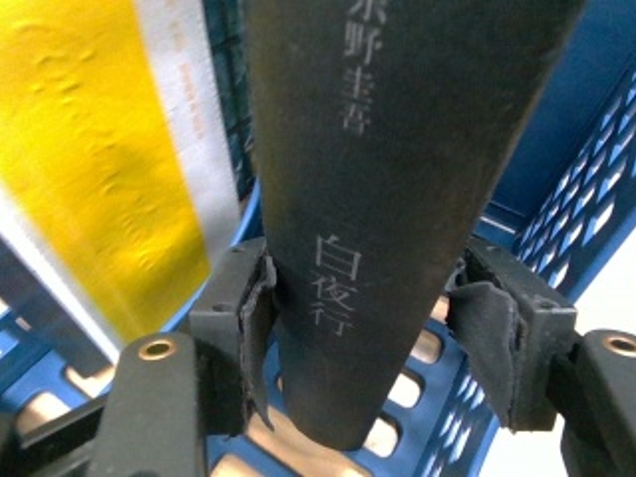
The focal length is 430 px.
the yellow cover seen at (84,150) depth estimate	9 cm.
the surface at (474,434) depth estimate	9 cm.
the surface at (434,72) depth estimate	4 cm.
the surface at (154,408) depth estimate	5 cm.
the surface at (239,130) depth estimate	13 cm.
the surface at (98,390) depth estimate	19 cm.
